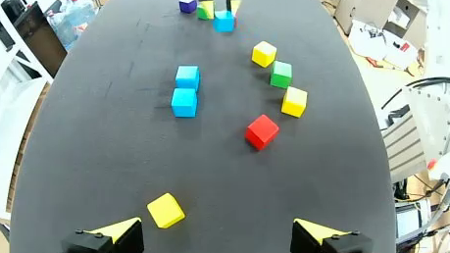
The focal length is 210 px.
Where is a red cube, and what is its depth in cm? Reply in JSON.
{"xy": [262, 129], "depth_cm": 25.9}
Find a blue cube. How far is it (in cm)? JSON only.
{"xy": [183, 97], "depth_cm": 28.1}
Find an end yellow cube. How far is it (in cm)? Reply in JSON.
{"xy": [264, 53], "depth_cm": 31.4}
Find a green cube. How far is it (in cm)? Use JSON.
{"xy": [281, 71], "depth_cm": 29.8}
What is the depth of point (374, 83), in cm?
131.9
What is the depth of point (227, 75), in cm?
33.2
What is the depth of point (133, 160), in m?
0.275
